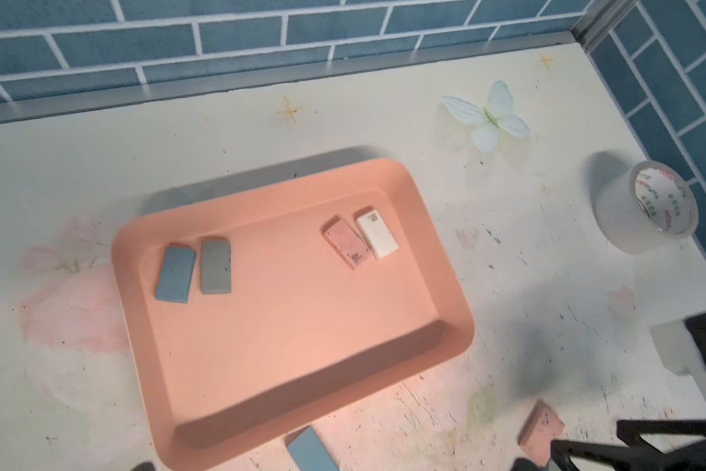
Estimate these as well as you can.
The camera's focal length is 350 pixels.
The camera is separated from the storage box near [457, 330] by 33 cm.
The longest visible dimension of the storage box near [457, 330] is 28 cm.
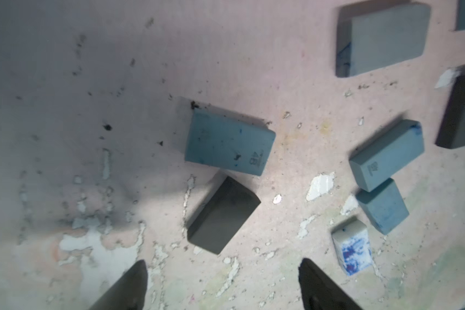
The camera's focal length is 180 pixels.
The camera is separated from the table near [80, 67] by 7 cm.
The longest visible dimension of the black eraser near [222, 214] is 4 cm.
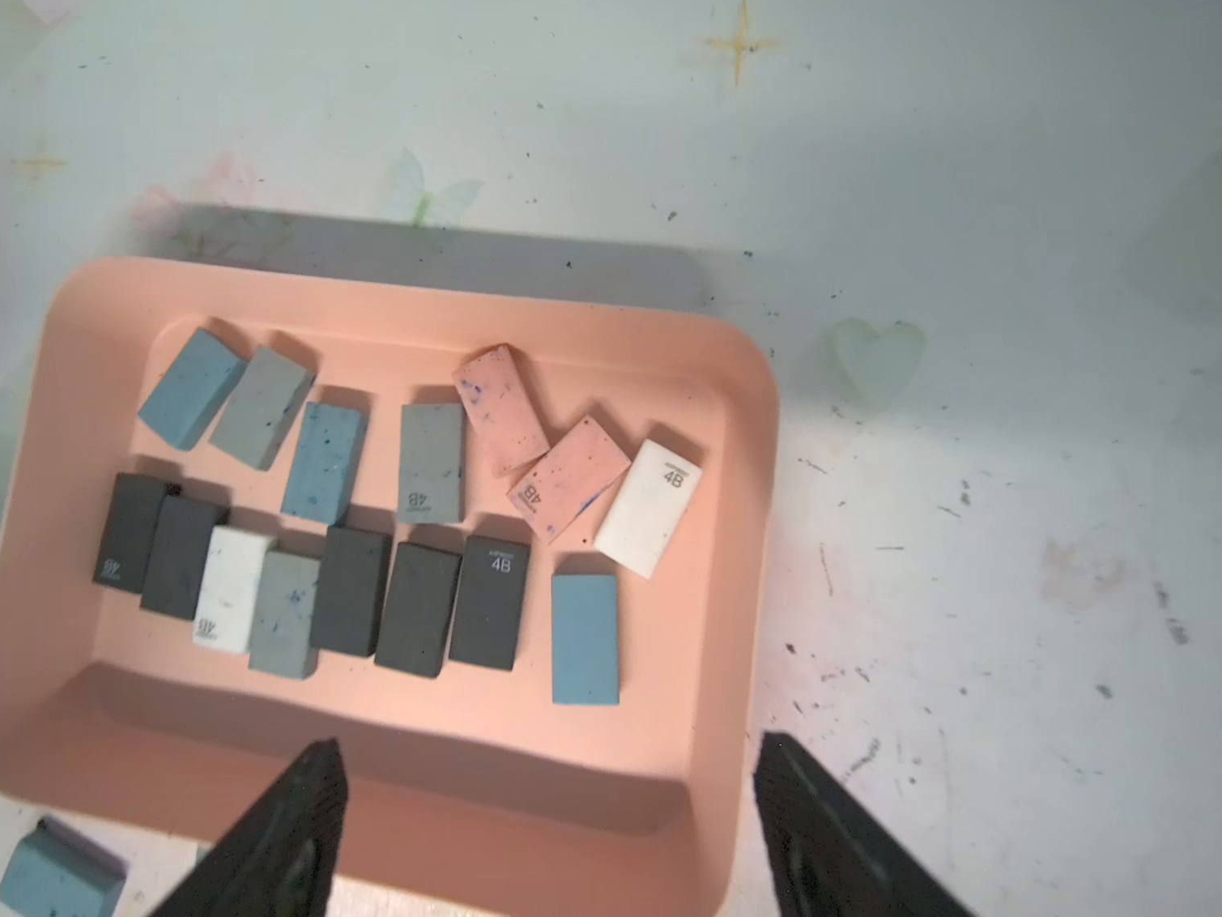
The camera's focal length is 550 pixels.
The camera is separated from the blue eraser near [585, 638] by 21 cm.
